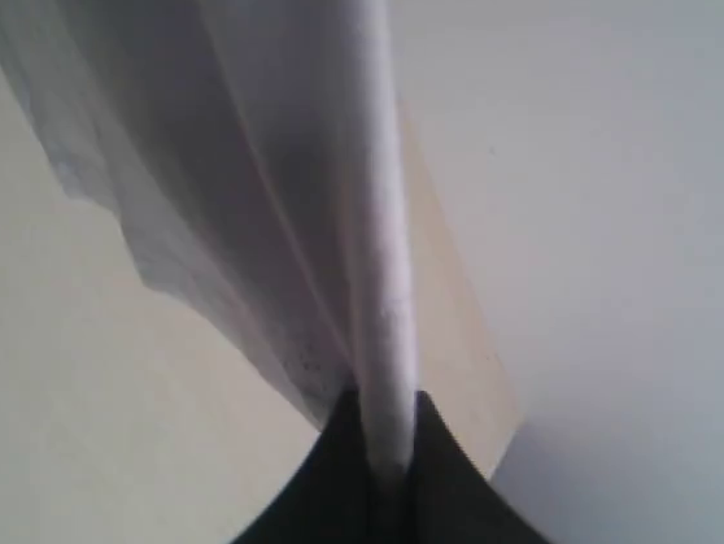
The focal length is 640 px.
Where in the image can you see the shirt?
(291,170)

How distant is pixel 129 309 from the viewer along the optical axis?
1.323ft

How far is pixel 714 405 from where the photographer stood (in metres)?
0.573

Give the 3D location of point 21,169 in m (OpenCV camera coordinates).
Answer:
(-0.187, -0.057, 0.360)

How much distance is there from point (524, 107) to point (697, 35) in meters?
0.139

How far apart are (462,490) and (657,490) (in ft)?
2.243

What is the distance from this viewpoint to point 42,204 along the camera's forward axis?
0.368 m

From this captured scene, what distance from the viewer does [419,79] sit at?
1.903ft

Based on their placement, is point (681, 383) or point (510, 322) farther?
point (510, 322)

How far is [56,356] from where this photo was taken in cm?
36.9

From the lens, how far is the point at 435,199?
646mm

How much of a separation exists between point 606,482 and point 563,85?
44.2cm

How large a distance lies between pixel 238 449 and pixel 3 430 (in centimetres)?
15.6

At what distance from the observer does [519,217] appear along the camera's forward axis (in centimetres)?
59.2

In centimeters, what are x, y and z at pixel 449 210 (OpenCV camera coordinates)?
(8.8, -6.1, 63.9)

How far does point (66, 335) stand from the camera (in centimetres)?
37.4

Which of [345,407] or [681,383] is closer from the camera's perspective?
[345,407]
